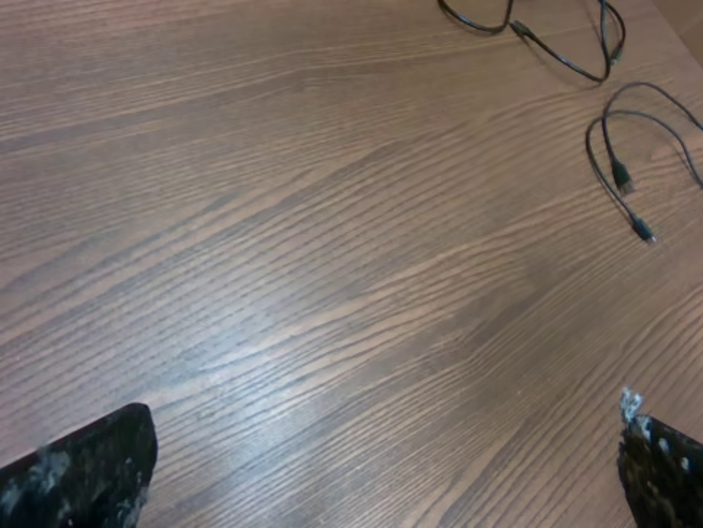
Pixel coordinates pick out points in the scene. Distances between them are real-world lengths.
Distance of point 177,310 relative to point 317,365?
=> 10.9 centimeters.
What distance separates point 586,257 from point 542,68?
=> 25.9 centimeters.
distance from camera to point 120,223?
=> 36.7 centimeters.
Depth estimate for point 542,68, please.
=> 58.2 centimeters.
Of point 586,257 and point 177,310, which one is farther from the camera?
=> Point 586,257.
How far would I have to move to get from point 120,223 to point 280,222 in a straight line?
=> 11.7 centimeters.
How far away does point 280,222 sit from the point where this was shot?
=> 40.4 centimeters.
